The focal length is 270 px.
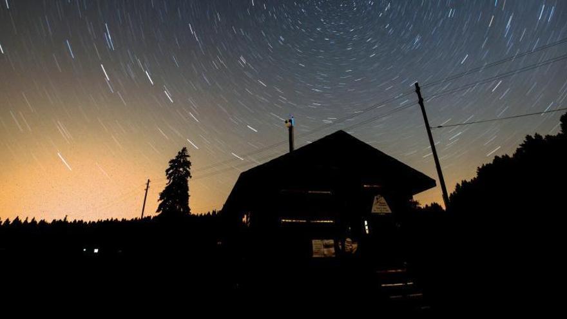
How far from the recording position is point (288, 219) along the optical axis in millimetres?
10188

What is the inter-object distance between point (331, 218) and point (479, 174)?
22.7m

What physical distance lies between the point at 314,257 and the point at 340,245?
45.5 inches

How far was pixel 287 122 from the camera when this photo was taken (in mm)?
15234

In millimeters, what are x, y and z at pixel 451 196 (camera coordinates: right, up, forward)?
(17805, -3949, 28047)

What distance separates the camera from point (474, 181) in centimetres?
2569

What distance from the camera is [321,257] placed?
390 inches

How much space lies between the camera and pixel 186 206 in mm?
34156

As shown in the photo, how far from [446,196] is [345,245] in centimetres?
682

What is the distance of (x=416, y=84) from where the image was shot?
51.9 feet

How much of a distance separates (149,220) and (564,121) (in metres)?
36.7

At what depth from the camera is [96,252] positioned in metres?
13.8

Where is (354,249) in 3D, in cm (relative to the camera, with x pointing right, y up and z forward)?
(267, -342, 1005)

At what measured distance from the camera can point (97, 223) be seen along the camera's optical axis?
1454cm

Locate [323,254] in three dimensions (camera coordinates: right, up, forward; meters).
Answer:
(1.51, -3.58, 9.95)

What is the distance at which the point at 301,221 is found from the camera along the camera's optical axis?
1029 centimetres
